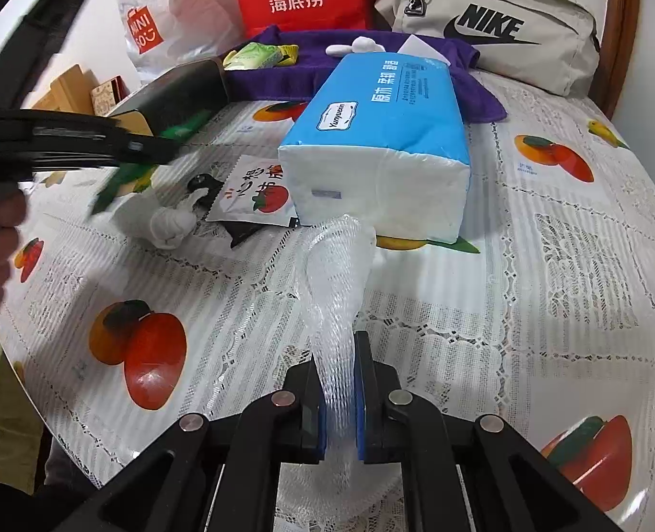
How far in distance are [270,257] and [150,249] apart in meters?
0.090

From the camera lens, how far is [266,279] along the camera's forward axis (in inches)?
5.87

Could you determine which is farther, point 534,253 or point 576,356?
point 534,253

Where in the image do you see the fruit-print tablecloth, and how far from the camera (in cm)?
[551,251], 13.8 cm

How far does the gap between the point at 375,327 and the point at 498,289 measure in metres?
0.067

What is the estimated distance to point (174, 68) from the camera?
252 millimetres

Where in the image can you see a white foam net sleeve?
(335, 275)

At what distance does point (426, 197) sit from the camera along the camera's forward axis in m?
0.128

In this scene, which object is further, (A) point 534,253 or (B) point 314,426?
(A) point 534,253

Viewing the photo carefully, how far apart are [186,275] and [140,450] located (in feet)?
0.332

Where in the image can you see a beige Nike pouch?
(493, 26)

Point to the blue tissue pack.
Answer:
(383,131)

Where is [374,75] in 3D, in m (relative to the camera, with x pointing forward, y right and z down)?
(0.157, 0.029, -0.121)

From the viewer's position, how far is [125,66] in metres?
0.576

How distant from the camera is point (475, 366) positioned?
11.1cm

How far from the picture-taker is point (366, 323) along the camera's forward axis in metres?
0.130

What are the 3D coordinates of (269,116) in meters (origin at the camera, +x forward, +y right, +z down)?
(0.256, -0.058, -0.144)

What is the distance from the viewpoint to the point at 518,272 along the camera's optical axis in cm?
13.4

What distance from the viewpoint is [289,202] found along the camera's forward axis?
171 mm

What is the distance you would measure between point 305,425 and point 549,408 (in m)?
0.110

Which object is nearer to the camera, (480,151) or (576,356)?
(576,356)
